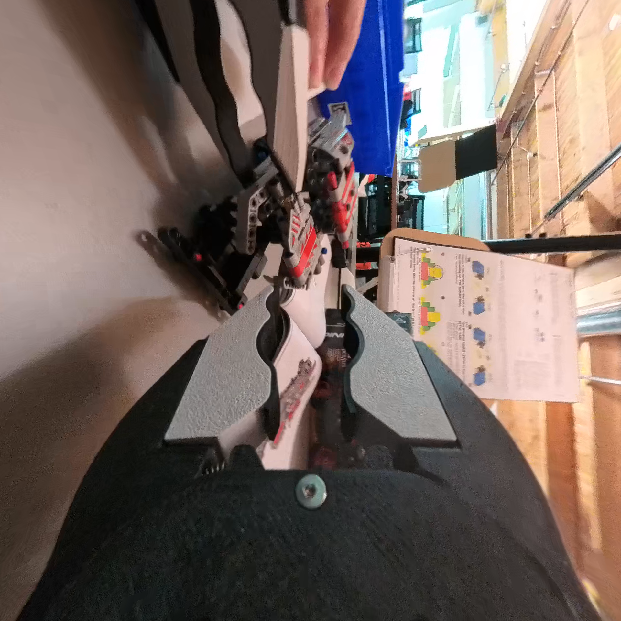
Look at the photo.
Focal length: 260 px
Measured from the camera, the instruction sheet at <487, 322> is 19.7 inches away.
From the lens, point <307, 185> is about 6.3 inches away.
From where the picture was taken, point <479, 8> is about 188.2 inches away.
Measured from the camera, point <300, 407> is 13.1 inches away.
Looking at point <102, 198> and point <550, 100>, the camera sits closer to point <102, 198>.
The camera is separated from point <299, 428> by 13.5 inches.
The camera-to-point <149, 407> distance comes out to 2.7 inches.
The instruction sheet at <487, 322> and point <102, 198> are 22.9 inches apart.
